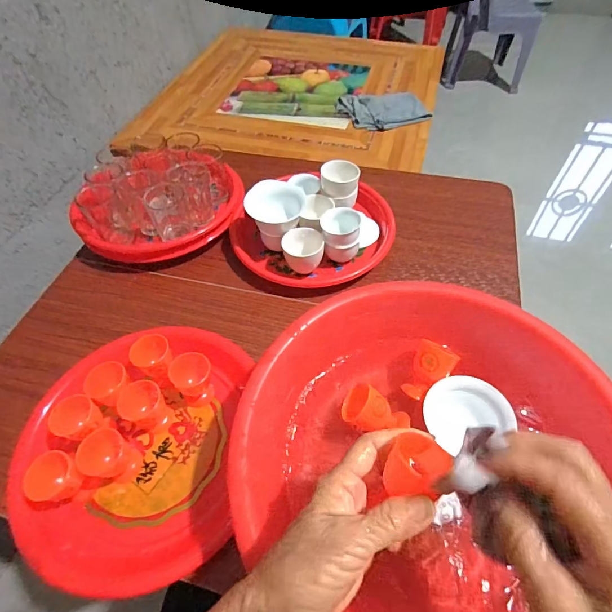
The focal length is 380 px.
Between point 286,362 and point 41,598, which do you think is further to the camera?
point 41,598

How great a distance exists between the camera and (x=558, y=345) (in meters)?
0.341

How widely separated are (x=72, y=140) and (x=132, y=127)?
14.7cm

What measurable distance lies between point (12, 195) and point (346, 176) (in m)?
0.585

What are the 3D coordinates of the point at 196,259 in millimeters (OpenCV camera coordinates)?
(-167, -71, 578)

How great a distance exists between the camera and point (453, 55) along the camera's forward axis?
185.6cm

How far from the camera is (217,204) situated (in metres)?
0.623

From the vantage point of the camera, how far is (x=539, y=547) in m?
0.184

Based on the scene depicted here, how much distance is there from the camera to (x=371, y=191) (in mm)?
588

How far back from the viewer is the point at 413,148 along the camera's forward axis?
77.0 centimetres

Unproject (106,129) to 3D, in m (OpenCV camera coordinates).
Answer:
(-0.441, -0.391, 0.834)

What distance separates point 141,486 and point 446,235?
51.2 centimetres

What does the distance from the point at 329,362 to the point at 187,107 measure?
0.812 meters

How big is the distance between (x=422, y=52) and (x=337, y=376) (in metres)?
1.043

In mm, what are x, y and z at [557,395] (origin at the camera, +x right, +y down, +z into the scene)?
(227, 81, 341)

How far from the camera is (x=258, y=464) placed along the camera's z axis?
1.026 ft

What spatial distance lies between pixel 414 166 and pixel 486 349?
1.589 feet

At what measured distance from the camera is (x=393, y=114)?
83.0 centimetres

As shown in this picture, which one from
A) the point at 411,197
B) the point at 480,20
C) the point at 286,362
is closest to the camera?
the point at 286,362

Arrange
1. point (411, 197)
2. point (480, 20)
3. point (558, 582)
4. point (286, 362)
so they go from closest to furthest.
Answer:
1. point (558, 582)
2. point (286, 362)
3. point (411, 197)
4. point (480, 20)

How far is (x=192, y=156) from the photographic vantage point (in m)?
0.582

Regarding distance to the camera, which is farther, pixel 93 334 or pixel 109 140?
pixel 109 140

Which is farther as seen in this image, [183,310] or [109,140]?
[109,140]
